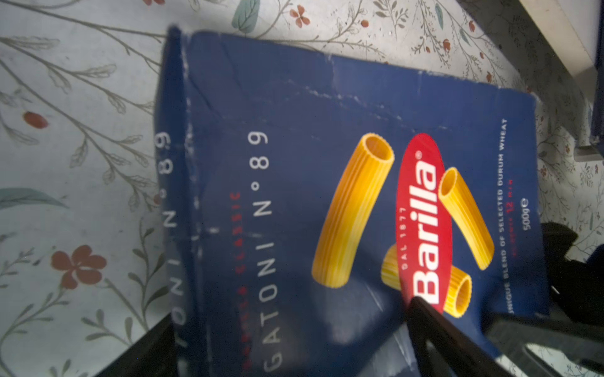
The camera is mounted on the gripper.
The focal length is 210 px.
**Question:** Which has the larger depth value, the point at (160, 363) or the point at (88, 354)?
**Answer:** point at (88, 354)

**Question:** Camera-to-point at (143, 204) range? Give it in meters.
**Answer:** 0.110

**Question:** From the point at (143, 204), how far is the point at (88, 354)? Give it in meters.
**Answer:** 0.069

